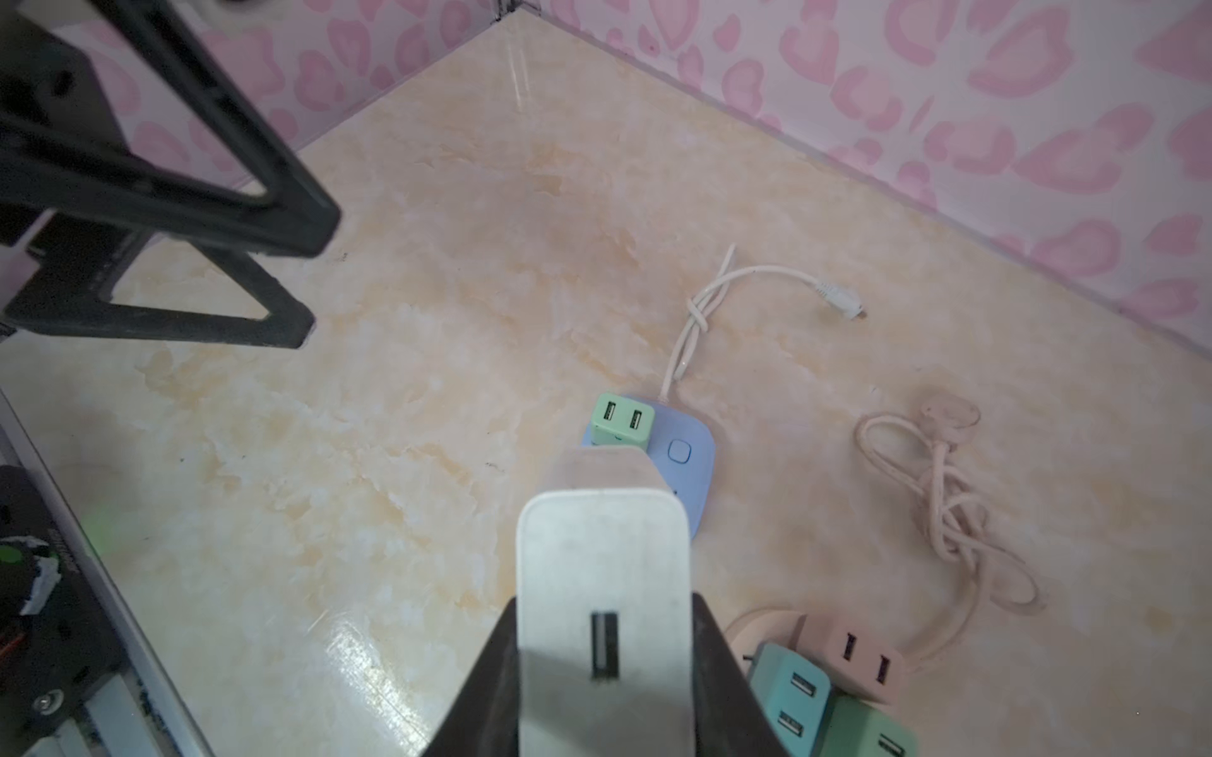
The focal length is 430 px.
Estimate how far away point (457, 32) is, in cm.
64.9
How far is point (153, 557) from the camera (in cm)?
31.7
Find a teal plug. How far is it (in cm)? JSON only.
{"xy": [789, 684], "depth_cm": 21.9}
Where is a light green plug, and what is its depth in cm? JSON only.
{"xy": [620, 424], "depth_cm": 27.7}
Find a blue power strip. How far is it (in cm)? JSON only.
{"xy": [679, 443], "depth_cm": 31.8}
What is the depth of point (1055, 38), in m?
0.34
